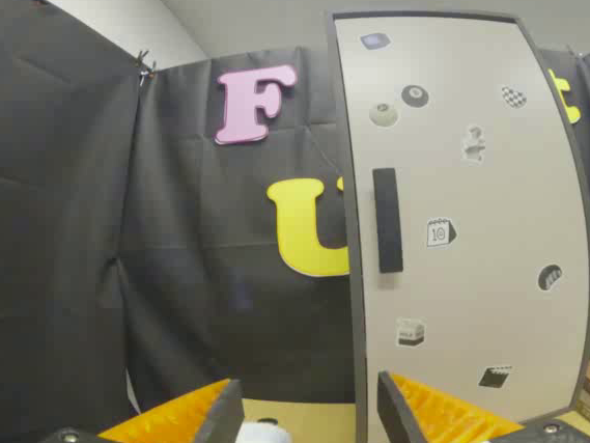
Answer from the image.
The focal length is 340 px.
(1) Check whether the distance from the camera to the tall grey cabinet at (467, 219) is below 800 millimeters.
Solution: yes
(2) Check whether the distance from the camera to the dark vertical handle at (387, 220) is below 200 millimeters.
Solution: no
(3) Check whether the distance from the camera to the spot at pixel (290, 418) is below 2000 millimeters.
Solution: yes
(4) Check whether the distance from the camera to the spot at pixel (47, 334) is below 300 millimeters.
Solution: no
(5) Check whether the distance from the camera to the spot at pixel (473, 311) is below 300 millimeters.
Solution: no
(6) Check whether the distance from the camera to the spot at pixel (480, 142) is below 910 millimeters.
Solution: yes
